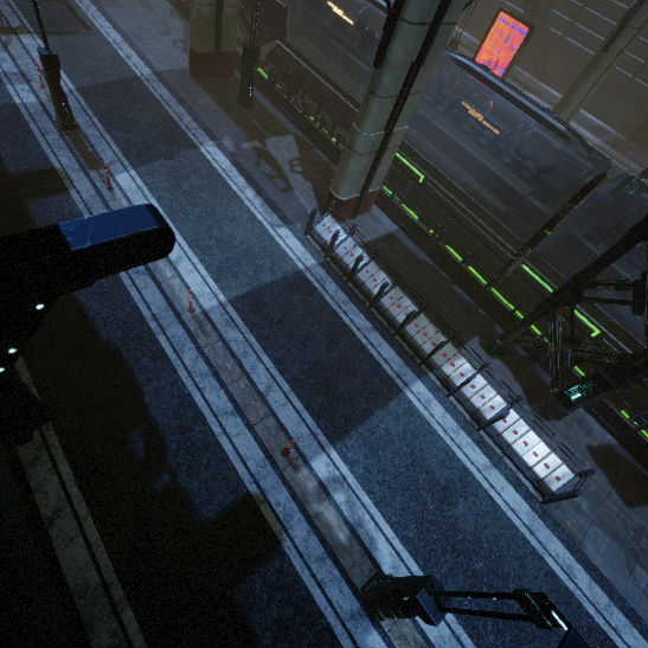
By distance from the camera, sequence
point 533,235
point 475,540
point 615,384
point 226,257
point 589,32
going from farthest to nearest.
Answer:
point 589,32
point 533,235
point 226,257
point 615,384
point 475,540

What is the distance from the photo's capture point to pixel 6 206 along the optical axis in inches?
427

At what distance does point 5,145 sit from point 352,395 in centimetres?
1396

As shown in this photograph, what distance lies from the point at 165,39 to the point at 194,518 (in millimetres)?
22215

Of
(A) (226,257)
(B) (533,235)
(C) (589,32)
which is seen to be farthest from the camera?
(C) (589,32)

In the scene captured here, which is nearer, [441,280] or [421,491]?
[421,491]

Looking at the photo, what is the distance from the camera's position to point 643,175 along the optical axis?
1920cm

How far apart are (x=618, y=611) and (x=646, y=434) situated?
6.99m

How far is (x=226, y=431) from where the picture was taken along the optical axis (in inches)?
360

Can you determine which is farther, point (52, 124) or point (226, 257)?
point (52, 124)

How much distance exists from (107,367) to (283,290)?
534cm

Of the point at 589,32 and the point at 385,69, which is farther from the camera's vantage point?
the point at 589,32

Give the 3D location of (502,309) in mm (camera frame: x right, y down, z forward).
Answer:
(6200, -517, 13387)

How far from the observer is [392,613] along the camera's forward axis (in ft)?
24.2

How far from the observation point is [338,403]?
10.4 m

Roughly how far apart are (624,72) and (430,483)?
33.6 m

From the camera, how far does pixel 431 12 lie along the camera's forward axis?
9.19 m

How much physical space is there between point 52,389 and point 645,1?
2674 centimetres

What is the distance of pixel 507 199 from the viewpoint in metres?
15.6

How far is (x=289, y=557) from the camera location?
8130 millimetres

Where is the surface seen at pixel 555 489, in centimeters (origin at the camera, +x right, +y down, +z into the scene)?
(606, 435, 1033)

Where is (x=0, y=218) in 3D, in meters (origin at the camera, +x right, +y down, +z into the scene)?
(-9.36, -3.06, 10.57)

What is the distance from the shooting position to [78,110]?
45.9 feet
